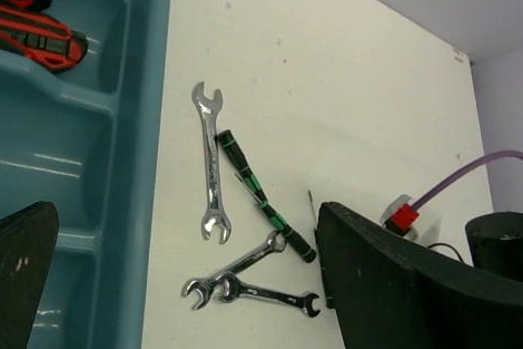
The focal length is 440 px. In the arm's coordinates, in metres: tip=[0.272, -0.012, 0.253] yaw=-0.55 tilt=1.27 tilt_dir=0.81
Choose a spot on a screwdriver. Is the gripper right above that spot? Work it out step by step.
Screwdriver: at (226, 139)
Where the gripper would land: (27, 267)
Offset right in the image ≈ 0.194 m
Offset up in the image ≈ 0.146 m
Image right, in the arm's axes = (cos(yaw), sin(yaw)) = (cos(-0.55), sin(-0.55)) = (0.853, -0.523)
Image up, in the arm's axes = (-sin(yaw), cos(yaw)) = (0.523, 0.853)
Move = offset right × image right + offset up × image up = 0.194 × (0.853, -0.523) + 0.146 × (0.523, 0.853) = (0.242, 0.023) m
Goal = tip + move = (0.272, -0.012) + (0.242, 0.023) = (0.514, 0.011) m
Distance to move = √(0.242² + 0.023²) = 0.243 m
Lined up (within 0.02 m)? 0.243 ≥ 0.02, so no
